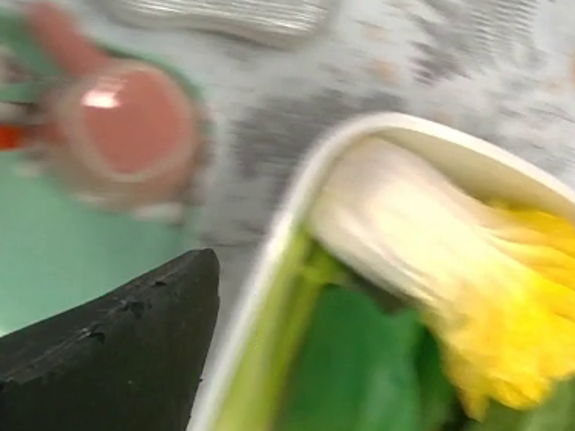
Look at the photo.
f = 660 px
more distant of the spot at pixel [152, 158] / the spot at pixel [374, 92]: spot at pixel [374, 92]
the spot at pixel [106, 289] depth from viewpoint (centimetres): 41
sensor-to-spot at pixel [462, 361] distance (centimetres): 40
